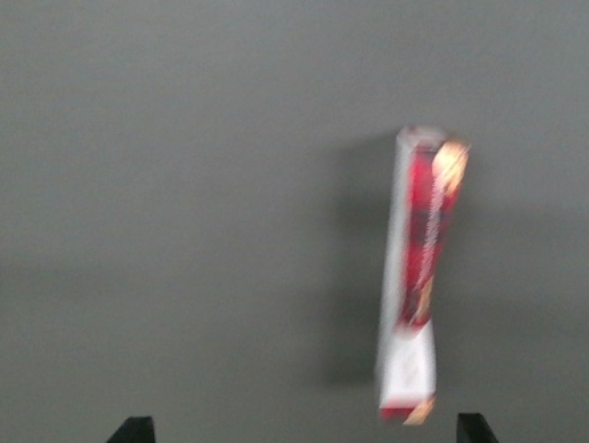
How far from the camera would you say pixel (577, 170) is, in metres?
That's 0.413 m.
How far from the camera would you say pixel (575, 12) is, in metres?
That's 0.381 m.
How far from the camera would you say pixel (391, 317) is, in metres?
That's 0.409 m.
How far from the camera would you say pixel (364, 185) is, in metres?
That's 0.424 m.
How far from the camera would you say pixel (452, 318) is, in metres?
That's 0.456 m.
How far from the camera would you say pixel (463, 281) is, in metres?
That's 0.446 m.
